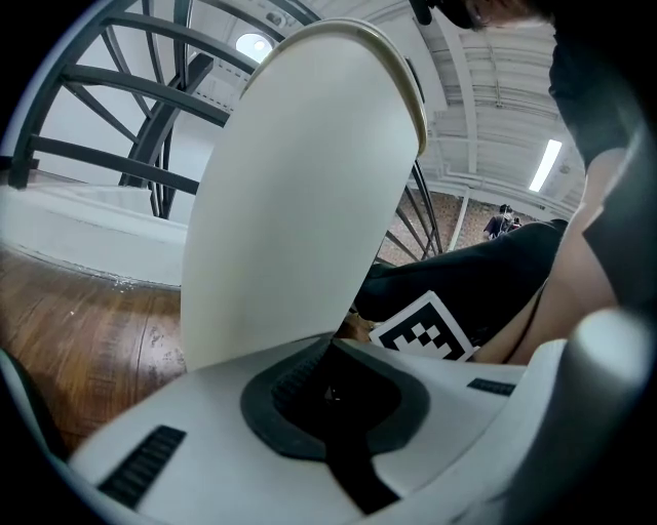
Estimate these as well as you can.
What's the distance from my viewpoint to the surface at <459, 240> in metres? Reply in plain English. Approximately 3.74 m.
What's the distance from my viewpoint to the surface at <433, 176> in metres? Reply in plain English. Approximately 4.10 m.
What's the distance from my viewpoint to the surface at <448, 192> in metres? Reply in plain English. Approximately 3.98 m.
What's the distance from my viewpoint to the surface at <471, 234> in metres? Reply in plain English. Approximately 3.53 m.
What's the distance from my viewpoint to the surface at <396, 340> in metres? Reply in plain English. Approximately 0.11 m.
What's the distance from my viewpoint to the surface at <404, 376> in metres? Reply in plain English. Approximately 0.05 m.
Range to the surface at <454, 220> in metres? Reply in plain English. Depth: 3.89 m.
